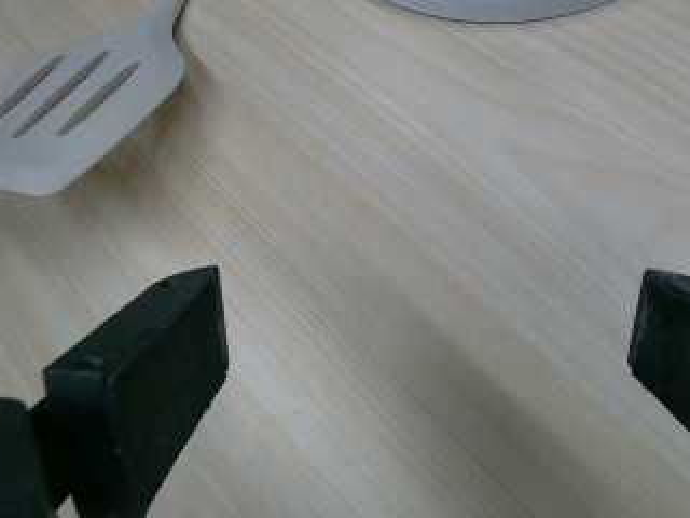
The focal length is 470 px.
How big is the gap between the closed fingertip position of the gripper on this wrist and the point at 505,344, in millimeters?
62

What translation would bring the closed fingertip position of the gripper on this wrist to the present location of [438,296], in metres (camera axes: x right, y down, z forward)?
(0.015, 0.007, 0.056)

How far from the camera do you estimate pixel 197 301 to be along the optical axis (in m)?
0.086

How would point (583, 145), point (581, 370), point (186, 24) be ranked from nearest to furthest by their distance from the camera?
point (581, 370) → point (583, 145) → point (186, 24)

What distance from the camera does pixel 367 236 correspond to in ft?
0.590

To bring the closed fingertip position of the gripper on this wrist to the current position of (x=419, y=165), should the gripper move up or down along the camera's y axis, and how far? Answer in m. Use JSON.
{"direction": "up", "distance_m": 0.044}

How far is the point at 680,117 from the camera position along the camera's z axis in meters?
0.166

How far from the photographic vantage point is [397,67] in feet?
0.658

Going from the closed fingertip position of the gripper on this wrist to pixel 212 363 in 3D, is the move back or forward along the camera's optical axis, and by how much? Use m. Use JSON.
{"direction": "back", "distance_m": 0.018}

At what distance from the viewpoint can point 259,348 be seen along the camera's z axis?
0.577ft

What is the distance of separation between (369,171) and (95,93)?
111 mm

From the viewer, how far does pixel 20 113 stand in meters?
0.189

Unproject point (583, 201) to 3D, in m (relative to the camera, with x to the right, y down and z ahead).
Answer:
(0.088, -0.021, 0.165)

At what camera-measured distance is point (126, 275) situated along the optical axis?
0.650 feet

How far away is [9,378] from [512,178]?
211mm

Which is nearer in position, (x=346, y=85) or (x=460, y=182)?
(x=460, y=182)

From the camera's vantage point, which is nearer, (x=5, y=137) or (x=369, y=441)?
(x=369, y=441)

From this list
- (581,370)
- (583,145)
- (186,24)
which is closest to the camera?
(581,370)

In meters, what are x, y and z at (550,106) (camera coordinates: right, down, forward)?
(0.082, -0.060, 0.179)

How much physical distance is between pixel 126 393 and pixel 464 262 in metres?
0.128

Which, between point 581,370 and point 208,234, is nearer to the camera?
point 581,370

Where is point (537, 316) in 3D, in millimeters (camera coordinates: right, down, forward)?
(67, 20, 157)

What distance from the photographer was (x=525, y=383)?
0.496 ft

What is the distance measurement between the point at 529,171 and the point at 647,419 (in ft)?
0.309

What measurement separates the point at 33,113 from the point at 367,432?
172 millimetres

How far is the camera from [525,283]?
0.528ft

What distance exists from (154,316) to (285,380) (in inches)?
3.91
